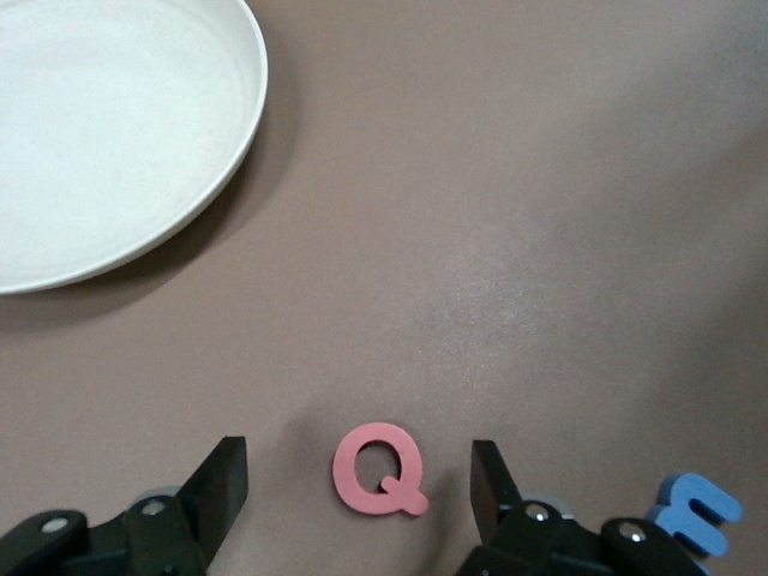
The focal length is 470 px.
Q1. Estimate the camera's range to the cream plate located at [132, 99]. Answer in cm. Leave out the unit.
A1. 23.2

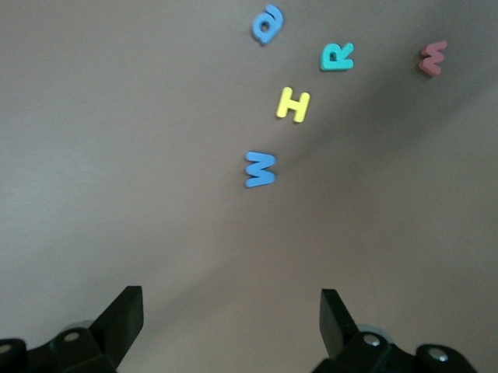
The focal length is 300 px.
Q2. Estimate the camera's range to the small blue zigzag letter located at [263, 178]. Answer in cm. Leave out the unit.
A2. 33.3

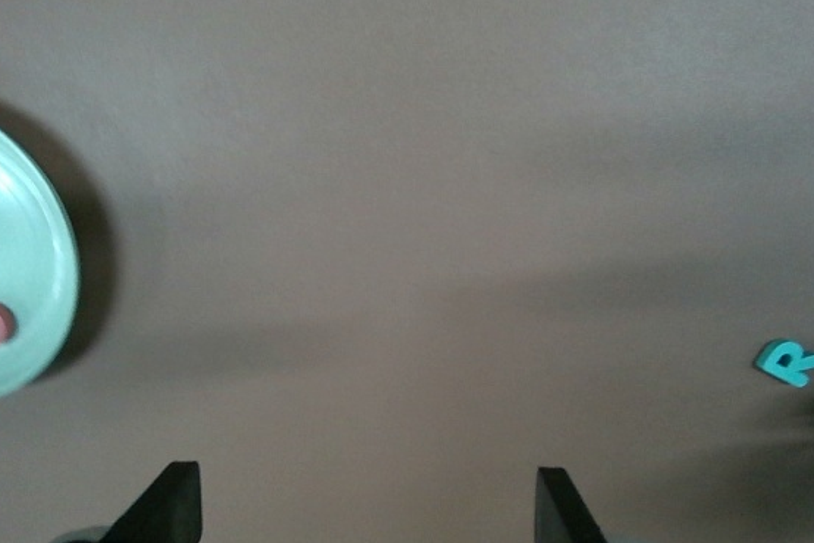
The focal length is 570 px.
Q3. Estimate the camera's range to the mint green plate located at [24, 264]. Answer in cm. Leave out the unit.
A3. 36.5

